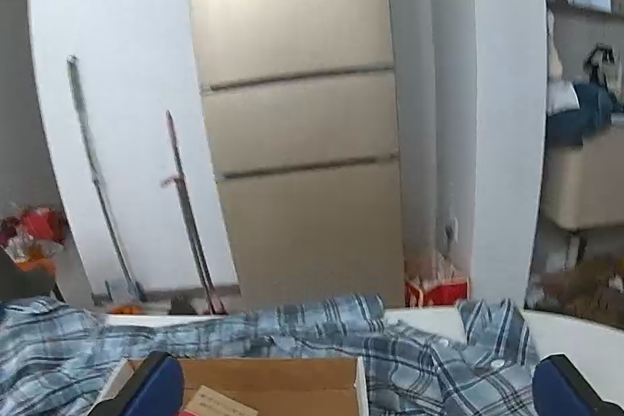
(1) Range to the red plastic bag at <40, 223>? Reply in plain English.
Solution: The camera is separated from the red plastic bag at <40, 223> by 231.4 cm.
